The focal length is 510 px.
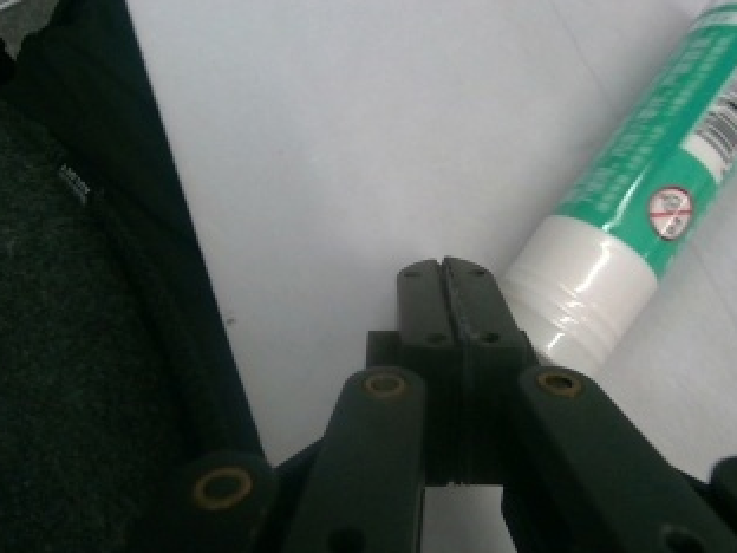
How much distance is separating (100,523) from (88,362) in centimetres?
3.8

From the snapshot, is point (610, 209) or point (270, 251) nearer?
point (610, 209)

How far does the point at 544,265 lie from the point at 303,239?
60 millimetres

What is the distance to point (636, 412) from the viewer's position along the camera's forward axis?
0.354 ft

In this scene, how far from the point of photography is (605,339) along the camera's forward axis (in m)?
0.094

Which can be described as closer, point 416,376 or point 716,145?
point 416,376

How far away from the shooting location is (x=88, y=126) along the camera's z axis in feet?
0.575

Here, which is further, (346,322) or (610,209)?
(346,322)

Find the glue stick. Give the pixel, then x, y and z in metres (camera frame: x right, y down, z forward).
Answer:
[674,168], at (0.057, -0.020, 0.092)

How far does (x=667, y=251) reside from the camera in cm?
9.3

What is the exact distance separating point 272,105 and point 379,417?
10.0 centimetres

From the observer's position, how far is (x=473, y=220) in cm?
12.2

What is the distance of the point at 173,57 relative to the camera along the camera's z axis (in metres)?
0.146

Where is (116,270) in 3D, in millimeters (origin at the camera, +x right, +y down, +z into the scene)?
(-72, -2, 150)

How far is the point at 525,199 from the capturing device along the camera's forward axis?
12.1 cm

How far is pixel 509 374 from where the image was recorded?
0.243 ft

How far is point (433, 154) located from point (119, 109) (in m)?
0.110

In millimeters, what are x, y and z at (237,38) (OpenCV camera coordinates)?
(-36, -66, 143)
